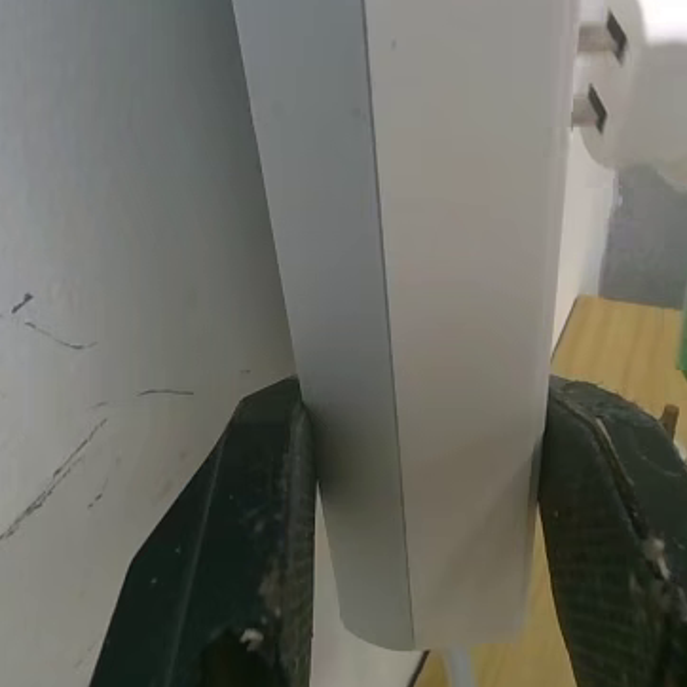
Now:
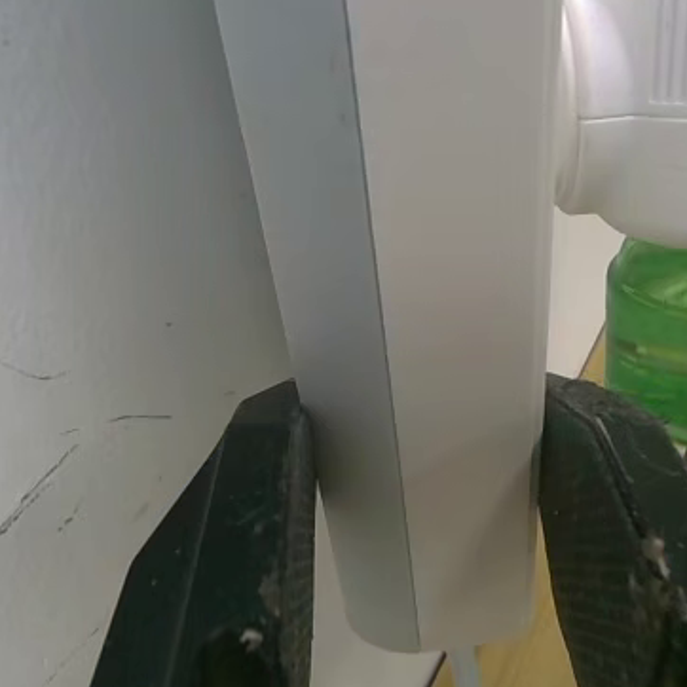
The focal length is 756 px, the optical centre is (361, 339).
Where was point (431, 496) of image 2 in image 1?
moved
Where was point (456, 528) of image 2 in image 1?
moved
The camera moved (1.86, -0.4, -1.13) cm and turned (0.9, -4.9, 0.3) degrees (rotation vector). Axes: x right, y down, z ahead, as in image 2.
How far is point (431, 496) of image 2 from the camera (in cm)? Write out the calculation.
Match in image 1: it moved, so can't triangulate
Depth ≈ 8.8 cm
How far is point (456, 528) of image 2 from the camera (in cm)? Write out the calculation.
Match in image 1: it moved, so can't triangulate
Depth ≈ 9.1 cm
